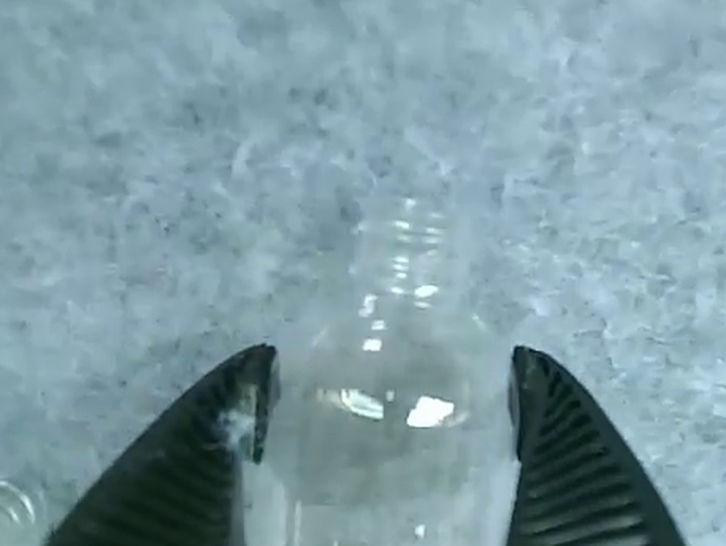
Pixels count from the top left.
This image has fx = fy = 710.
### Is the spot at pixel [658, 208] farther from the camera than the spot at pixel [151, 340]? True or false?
False.

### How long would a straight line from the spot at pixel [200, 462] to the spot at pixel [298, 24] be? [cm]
6.6cm.

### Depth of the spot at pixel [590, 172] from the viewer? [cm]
11.8cm.

